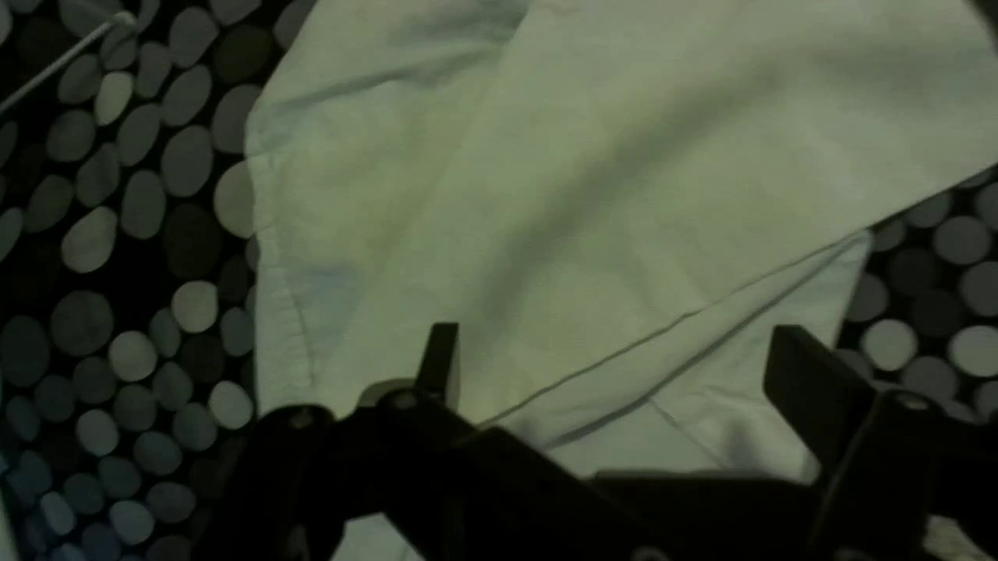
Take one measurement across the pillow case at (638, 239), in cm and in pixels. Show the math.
Actual size ~ 30.9 cm
Endpoints: (258, 239), (869, 239)
Size in the image = 869 - 258 = 611 px
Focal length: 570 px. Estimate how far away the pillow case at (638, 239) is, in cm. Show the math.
Depth = focal length * actual size / size in the image = 570 * 30.9 / 611 = 28.8 cm
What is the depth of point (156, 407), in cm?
36.5
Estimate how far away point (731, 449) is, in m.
0.266
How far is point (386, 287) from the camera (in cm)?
31.1
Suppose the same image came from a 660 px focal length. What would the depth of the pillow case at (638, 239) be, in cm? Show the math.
Depth = focal length * actual size / size in the image = 660 * 30.9 / 611 = 33.4 cm
